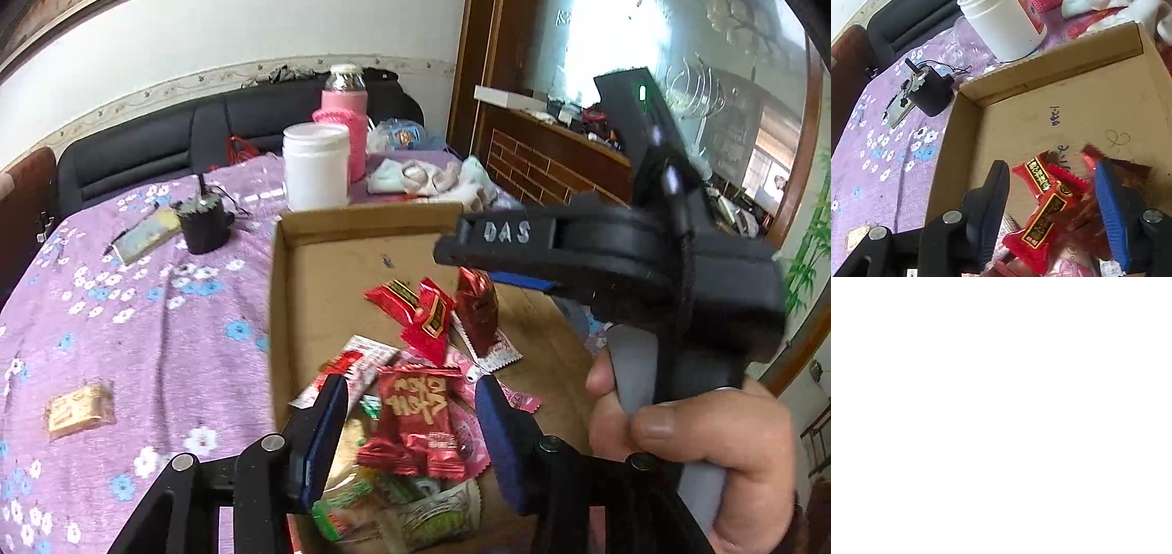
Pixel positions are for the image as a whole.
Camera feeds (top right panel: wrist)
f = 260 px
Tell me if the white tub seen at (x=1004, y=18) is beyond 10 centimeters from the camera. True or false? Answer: true
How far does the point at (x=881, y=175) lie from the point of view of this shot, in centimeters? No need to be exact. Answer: about 38 centimeters
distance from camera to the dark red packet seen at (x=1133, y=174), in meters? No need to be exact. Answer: about 0.16 meters
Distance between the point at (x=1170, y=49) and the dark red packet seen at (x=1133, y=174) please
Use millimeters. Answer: about 131 millimeters
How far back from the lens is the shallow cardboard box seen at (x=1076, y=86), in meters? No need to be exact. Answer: about 0.24 meters
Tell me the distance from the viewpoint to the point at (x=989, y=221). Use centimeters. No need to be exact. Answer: about 9 centimeters
